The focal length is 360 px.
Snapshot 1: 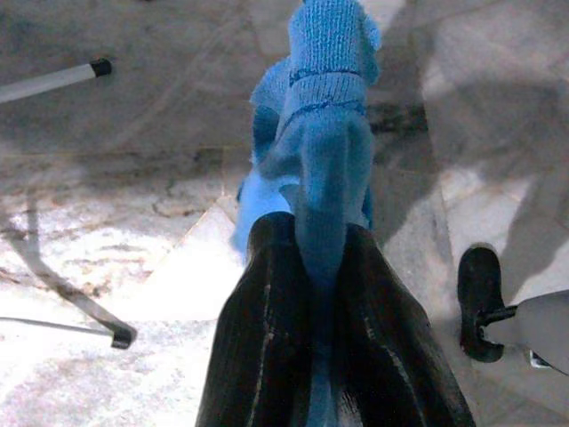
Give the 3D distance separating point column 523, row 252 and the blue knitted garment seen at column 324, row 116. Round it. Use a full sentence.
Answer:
The distance from point column 523, row 252 to the blue knitted garment seen at column 324, row 116 is 69 centimeters.
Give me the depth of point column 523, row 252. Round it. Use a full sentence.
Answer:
The distance between the lens and point column 523, row 252 is 62 centimeters.
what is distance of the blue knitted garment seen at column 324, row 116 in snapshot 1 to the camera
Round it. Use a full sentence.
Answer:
The distance from the camera to the blue knitted garment seen at column 324, row 116 in snapshot 1 is 8 centimeters.
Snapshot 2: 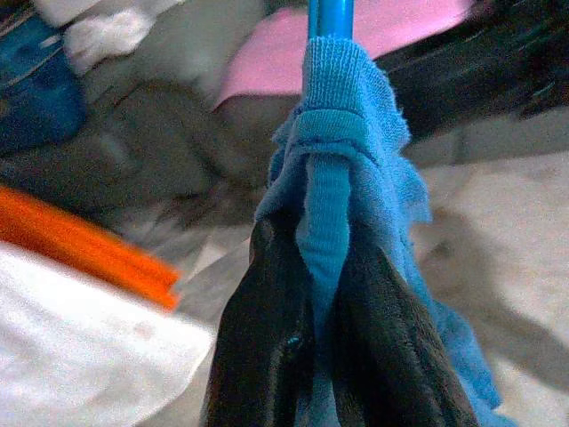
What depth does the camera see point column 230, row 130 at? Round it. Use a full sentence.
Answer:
As far as I can tell, point column 230, row 130 is 94 centimeters from the camera.
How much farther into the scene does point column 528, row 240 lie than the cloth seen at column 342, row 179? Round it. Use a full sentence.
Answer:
Measured from the camera, point column 528, row 240 sits behind the cloth seen at column 342, row 179 by 79 centimeters.
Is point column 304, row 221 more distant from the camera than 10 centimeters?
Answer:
No
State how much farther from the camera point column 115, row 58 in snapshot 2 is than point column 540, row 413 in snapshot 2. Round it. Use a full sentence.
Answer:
The depth of point column 115, row 58 in snapshot 2 exceeds that of point column 540, row 413 in snapshot 2 by 24 centimeters.
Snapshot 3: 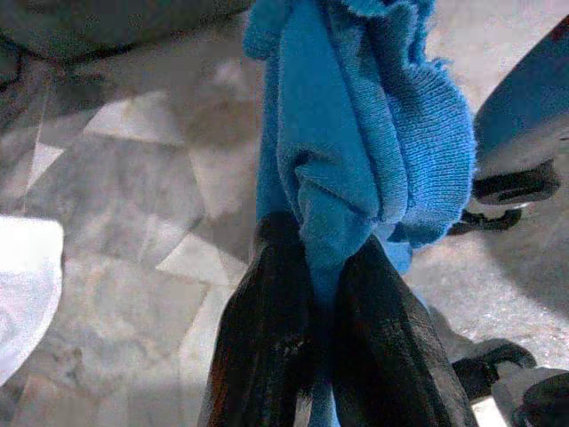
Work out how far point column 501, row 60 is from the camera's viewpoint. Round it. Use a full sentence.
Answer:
From the lens, point column 501, row 60 is about 76 centimeters away.
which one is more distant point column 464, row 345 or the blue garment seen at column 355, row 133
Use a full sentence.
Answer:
Out of point column 464, row 345 and the blue garment seen at column 355, row 133, the one further from the camera is point column 464, row 345.
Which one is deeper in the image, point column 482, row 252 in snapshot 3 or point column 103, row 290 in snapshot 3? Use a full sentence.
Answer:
Of point column 103, row 290 in snapshot 3 and point column 482, row 252 in snapshot 3, the more remote from the camera is point column 103, row 290 in snapshot 3.
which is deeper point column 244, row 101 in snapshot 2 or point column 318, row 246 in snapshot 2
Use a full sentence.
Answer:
Of point column 244, row 101 in snapshot 2 and point column 318, row 246 in snapshot 2, the camera is farther from point column 244, row 101 in snapshot 2.
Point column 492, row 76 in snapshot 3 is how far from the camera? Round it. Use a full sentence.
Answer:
Point column 492, row 76 in snapshot 3 lies at roughly 75 centimeters from the camera.
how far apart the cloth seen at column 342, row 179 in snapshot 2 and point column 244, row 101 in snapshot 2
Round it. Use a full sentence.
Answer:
From the cloth seen at column 342, row 179 in snapshot 2 to point column 244, row 101 in snapshot 2 it is 82 centimeters.
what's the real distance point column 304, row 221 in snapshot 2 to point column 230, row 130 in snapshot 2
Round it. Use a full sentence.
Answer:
In the real scene, point column 304, row 221 in snapshot 2 and point column 230, row 130 in snapshot 2 are separated by 91 centimeters, point to point.
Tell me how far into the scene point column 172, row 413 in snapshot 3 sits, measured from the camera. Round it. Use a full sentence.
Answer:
Point column 172, row 413 in snapshot 3 has a depth from the camera of 72 centimeters.
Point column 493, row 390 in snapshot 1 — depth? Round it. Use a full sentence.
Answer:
The range from the camera to point column 493, row 390 in snapshot 1 is 62 centimeters.
